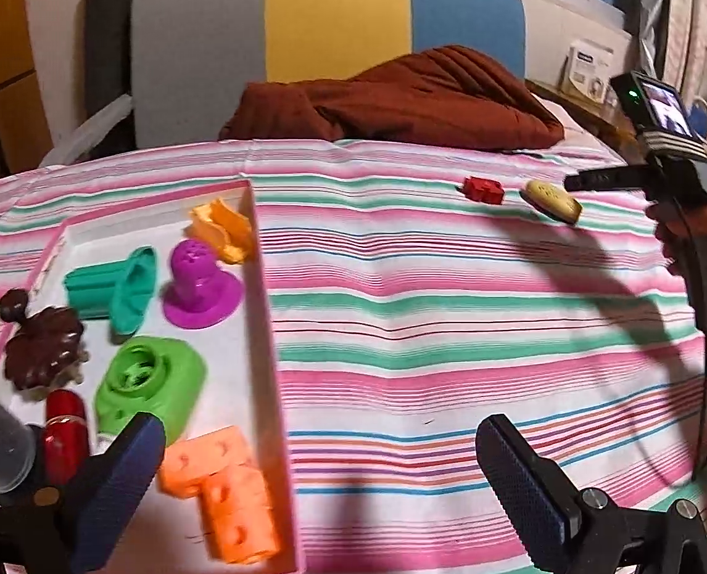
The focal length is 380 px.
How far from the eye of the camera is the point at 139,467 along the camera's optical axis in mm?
80

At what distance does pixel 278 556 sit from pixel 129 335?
6.52 inches

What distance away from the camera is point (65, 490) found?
56 mm

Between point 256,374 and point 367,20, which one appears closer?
point 256,374

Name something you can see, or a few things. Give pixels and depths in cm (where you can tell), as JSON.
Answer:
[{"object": "orange block", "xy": [224, 496], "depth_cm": 13.0}, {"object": "pink tray", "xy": [268, 304]}]

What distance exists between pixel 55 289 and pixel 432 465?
12.11 inches

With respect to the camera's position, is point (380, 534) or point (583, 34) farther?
point (583, 34)

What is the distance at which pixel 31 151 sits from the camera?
0.887 meters

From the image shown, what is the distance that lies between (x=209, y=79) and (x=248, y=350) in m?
0.899

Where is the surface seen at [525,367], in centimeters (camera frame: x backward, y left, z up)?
(-21.9, -11.0, -5.0)

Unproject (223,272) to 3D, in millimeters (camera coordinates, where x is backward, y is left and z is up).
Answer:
(-255, 91, 10)

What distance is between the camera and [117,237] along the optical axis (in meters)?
0.297

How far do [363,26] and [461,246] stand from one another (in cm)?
81.5

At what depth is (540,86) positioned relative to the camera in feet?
3.633

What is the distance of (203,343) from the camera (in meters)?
0.214

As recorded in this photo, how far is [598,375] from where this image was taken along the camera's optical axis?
217mm

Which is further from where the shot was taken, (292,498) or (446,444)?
(446,444)

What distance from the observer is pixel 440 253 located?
0.985 ft
